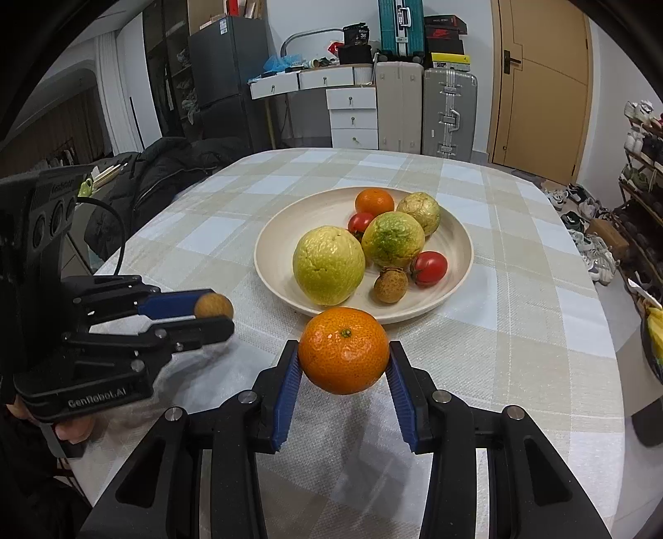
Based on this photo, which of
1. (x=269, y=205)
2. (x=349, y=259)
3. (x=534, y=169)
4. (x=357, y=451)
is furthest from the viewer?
(x=534, y=169)

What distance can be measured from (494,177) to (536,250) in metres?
0.232

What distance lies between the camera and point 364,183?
364mm

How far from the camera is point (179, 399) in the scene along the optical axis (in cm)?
14.3

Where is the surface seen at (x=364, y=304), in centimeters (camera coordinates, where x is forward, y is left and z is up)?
(19.2, -1.6, -1.4)

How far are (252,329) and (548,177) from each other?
3.552m

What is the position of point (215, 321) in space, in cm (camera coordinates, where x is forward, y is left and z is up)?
(14.1, 7.8, -2.2)

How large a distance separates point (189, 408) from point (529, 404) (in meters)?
0.232

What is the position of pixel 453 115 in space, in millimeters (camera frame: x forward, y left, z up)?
(1483, -848, 1297)

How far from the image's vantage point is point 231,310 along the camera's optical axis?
0.170 metres

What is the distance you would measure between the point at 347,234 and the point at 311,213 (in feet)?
0.394

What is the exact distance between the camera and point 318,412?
139mm

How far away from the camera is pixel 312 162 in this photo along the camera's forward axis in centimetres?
46.8

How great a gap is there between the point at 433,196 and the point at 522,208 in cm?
14.7

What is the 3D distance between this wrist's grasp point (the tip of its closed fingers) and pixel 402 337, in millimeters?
59

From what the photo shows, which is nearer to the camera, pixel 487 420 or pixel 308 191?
pixel 487 420

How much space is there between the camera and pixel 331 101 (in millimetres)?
1675

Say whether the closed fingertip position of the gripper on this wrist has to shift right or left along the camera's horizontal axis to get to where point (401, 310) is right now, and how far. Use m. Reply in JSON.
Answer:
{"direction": "right", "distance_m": 0.042}

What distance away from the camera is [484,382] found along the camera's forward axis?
0.140 metres

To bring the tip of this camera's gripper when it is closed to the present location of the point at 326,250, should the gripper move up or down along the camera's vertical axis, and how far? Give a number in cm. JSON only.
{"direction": "up", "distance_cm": 5.9}

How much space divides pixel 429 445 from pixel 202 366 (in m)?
0.167

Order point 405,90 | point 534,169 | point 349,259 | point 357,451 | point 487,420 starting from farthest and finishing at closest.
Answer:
point 534,169 > point 405,90 > point 349,259 > point 357,451 > point 487,420

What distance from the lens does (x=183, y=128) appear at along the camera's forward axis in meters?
2.287

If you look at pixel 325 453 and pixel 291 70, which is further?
pixel 291 70

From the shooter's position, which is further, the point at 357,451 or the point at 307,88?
the point at 307,88

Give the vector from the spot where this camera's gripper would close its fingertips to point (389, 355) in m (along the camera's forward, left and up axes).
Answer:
(-0.020, -0.020, 0.006)

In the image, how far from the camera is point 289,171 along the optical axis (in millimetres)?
440
